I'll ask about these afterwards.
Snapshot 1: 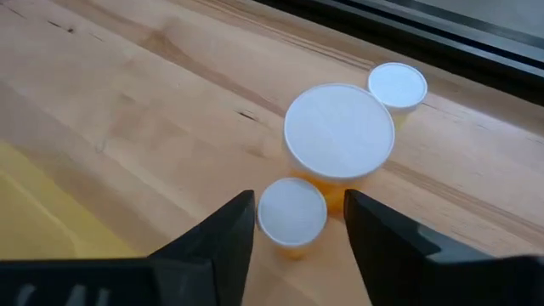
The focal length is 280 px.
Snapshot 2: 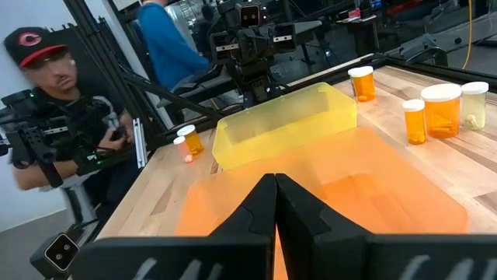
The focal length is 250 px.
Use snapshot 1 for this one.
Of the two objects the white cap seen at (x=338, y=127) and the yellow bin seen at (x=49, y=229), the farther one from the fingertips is the yellow bin.
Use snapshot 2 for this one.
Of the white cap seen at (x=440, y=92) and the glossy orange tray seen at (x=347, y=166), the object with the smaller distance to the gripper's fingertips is the glossy orange tray.
